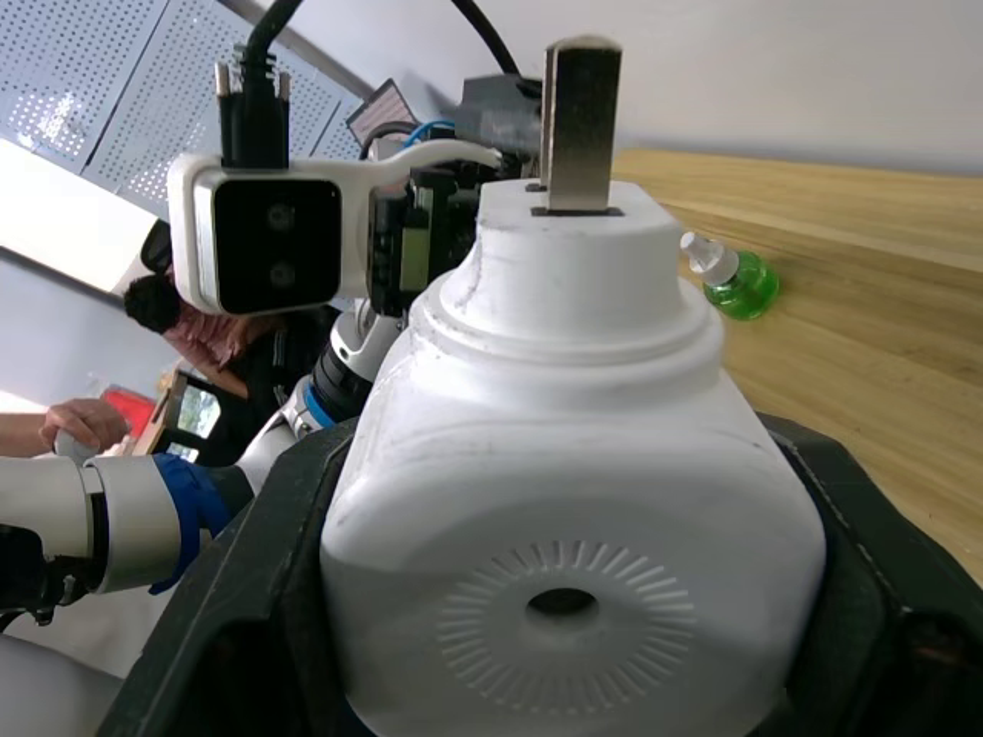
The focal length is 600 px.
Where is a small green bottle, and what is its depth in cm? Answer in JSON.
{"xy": [739, 280], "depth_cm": 41.5}
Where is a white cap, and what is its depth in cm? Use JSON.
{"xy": [714, 261], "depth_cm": 40.8}
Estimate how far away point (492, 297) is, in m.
0.065
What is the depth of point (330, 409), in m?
0.335
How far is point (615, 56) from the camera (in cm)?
6.3
